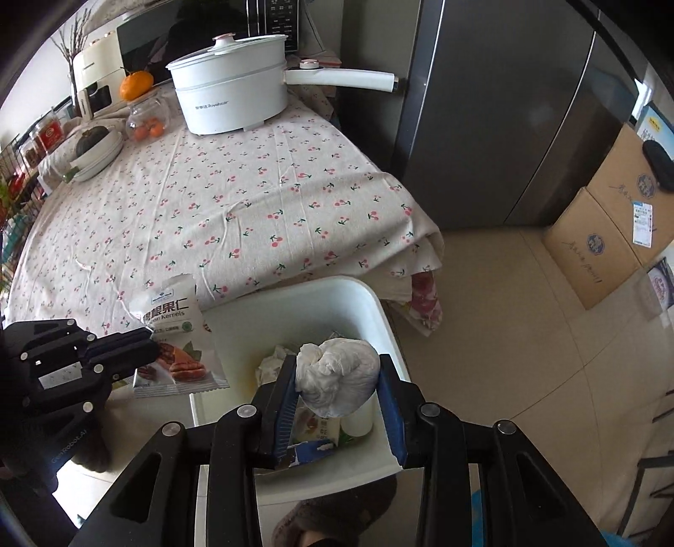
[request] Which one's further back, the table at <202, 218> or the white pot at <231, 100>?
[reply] Looks like the white pot.
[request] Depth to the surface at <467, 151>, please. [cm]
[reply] 42.2 centimetres or so.
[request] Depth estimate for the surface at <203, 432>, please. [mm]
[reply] It's 68 millimetres away.
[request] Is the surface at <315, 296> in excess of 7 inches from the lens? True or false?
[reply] True.
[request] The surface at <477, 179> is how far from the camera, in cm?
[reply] Estimated at 49.5 centimetres.
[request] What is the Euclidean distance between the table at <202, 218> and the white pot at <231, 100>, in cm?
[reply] It's about 24.0 centimetres.
